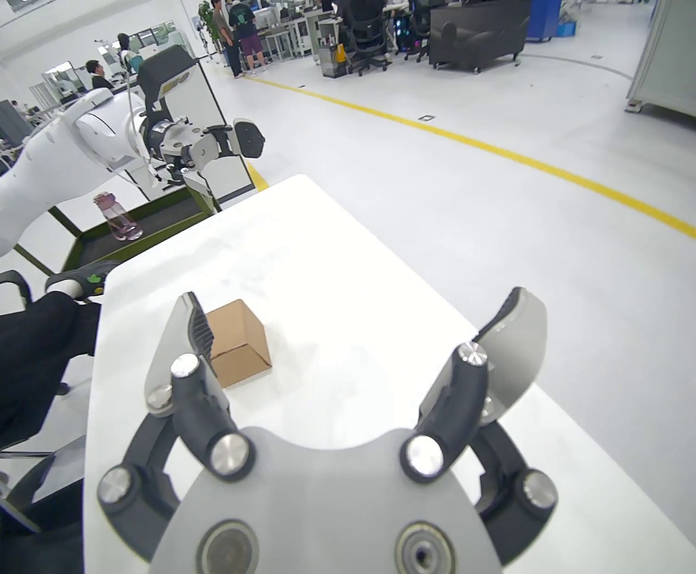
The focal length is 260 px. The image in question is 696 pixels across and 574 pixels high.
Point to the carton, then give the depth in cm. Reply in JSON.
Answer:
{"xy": [241, 332], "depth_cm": 34.7}

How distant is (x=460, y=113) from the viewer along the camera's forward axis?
7.540 ft

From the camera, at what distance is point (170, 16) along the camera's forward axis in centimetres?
430.8

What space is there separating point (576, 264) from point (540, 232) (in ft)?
0.777

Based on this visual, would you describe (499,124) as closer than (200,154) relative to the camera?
No

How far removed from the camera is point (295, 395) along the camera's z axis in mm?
356

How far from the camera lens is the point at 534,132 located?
6.162 feet

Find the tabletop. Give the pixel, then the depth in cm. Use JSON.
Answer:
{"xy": [326, 243], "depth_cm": 54.0}

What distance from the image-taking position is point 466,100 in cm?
249.6

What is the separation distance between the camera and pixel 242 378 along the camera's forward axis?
0.381 meters

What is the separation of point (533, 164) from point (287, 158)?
1.858m

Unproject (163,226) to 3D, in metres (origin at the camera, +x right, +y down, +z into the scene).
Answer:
(-0.693, -0.174, 0.989)

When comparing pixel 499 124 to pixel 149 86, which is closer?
pixel 149 86

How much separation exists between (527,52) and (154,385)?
16.647 feet

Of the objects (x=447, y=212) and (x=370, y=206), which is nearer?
(x=447, y=212)

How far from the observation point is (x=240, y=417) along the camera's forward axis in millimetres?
351

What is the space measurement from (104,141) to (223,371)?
0.385 m

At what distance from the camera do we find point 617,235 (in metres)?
1.132

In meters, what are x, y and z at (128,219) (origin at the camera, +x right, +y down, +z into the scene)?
(-0.771, -0.187, 0.904)
